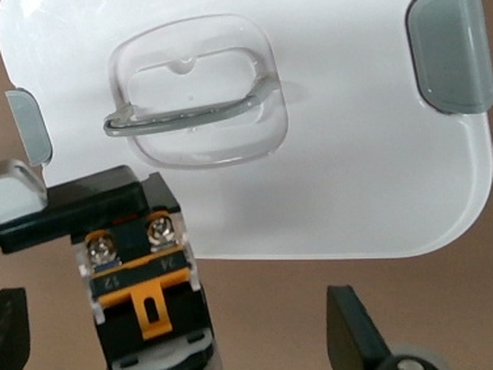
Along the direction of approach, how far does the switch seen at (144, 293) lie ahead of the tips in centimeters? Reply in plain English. 6.0cm in the pointing direction.
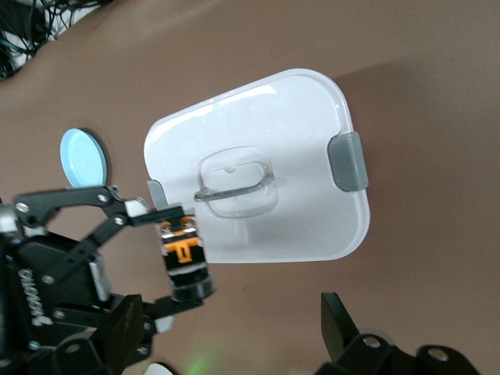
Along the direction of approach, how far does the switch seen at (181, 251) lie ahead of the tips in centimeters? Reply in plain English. 7.3cm in the pointing direction.
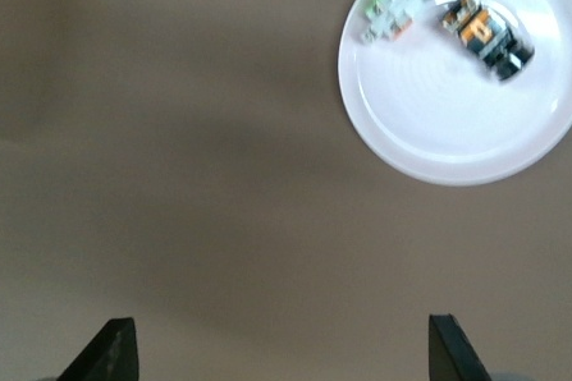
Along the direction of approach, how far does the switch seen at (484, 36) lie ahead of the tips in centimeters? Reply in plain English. 19.4cm in the pointing direction.
